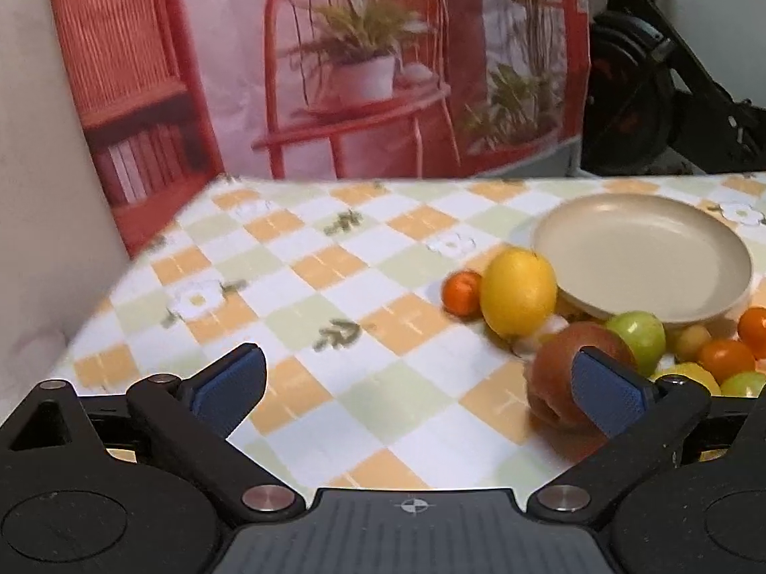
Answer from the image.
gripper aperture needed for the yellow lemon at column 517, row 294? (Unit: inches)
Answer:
around 2.1 in
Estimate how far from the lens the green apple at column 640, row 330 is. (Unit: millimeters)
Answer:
around 286 mm
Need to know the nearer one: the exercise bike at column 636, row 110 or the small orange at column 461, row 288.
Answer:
the small orange
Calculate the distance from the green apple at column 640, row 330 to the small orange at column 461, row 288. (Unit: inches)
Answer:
around 5.4 in
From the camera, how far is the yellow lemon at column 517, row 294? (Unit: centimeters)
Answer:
around 33.3 cm
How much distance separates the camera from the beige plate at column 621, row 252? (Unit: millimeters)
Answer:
around 420 mm
